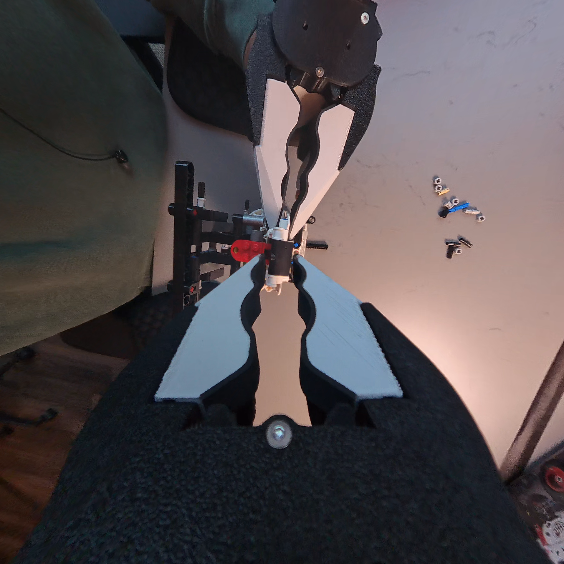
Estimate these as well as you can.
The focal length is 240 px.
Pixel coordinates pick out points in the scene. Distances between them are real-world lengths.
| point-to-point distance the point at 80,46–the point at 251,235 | 25 cm |
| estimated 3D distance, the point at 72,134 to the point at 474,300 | 49 cm |
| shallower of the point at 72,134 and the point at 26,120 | The point at 26,120 |
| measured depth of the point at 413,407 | 6 cm |
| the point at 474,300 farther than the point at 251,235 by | 14 cm |
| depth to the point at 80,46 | 22 cm |
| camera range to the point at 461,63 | 26 cm |
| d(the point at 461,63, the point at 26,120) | 43 cm |
